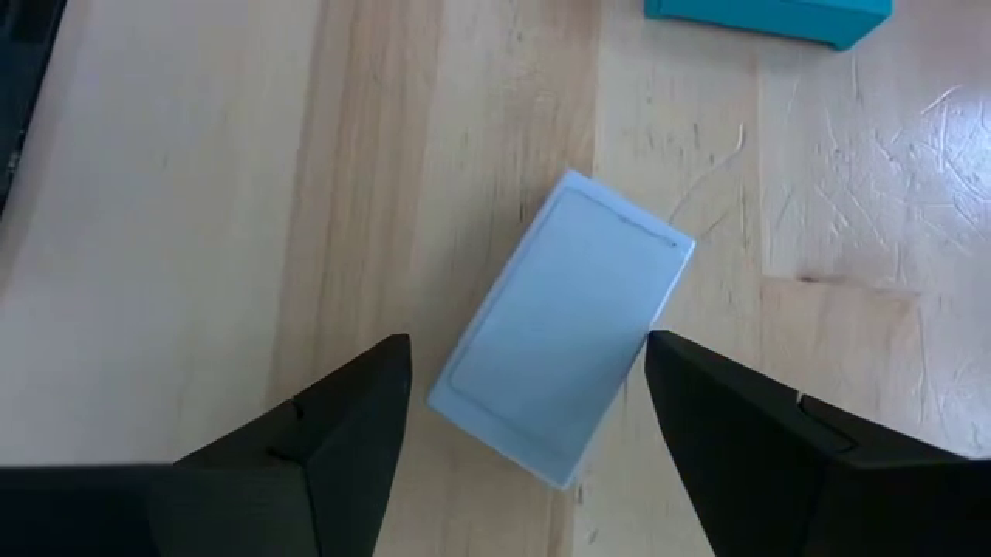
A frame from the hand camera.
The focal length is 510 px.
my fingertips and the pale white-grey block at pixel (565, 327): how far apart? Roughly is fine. 1 centimetre
